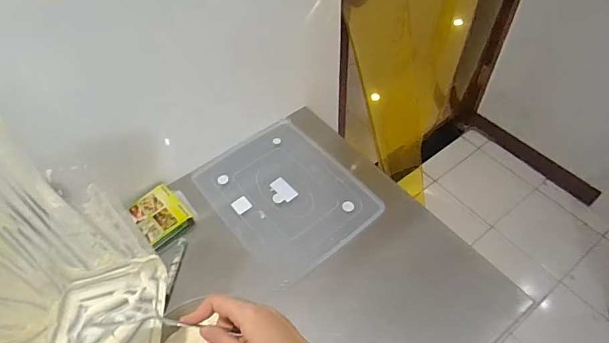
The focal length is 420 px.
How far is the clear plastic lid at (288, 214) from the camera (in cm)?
93.3
